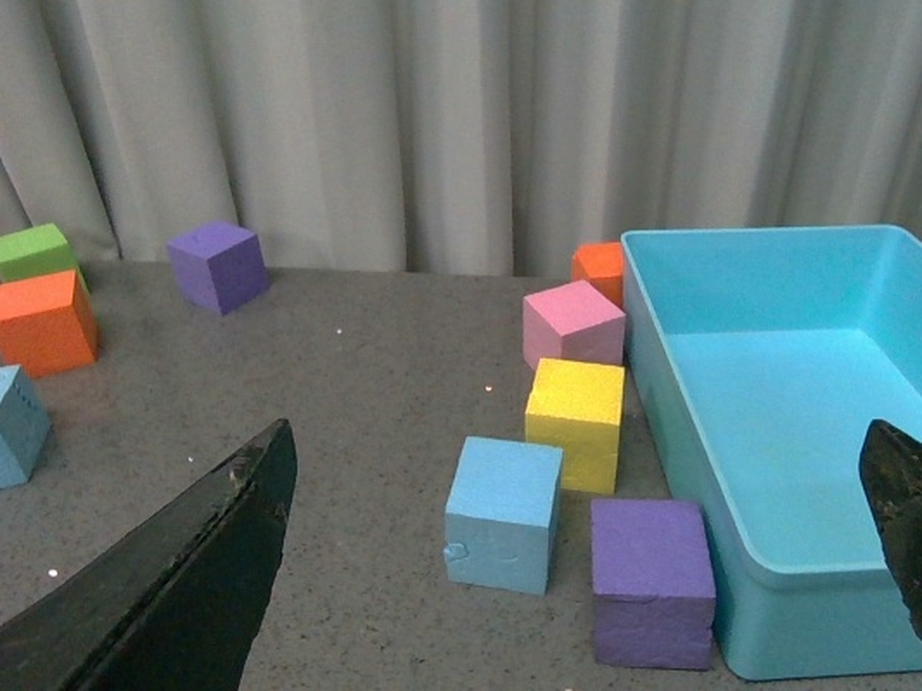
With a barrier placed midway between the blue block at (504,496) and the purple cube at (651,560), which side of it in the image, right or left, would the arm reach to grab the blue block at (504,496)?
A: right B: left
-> B: left
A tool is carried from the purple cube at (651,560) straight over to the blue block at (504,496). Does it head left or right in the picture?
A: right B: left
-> B: left
